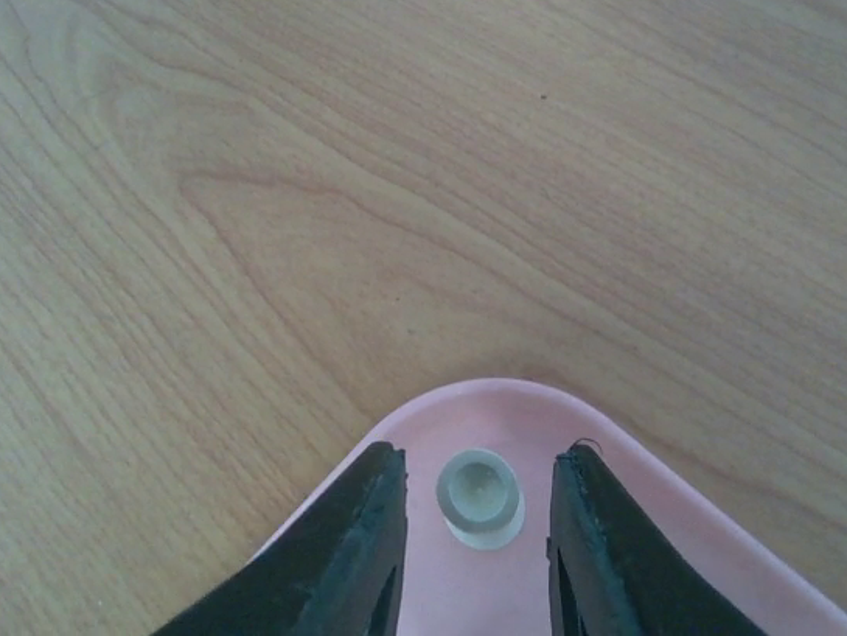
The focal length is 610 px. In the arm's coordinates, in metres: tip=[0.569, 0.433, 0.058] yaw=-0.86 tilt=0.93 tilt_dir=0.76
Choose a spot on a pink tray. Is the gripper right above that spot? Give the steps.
Pink tray: at (465, 590)
Spot straight below the gripper: (486, 481)
Gap right in the image ≈ -0.006 m
Gap up in the image ≈ -0.016 m
Image right, in the arm's axes = (cos(yaw), sin(yaw)) = (cos(-0.86), sin(-0.86)) = (0.652, -0.758)
Image up, in the arm's axes = (-sin(yaw), cos(yaw)) = (0.758, 0.652)
Move = gap right · image right + gap up · image up = -0.006 · (0.652, -0.758) + (-0.016) · (0.758, 0.652) = (-0.016, -0.006) m
New position = tip + move = (0.569, 0.433) + (-0.016, -0.006) = (0.553, 0.427) m
Distance to move = √((-0.016)² + (-0.006)²) = 0.017 m
Lined up (within 0.02 m)? 0.017 < 0.02, so yes
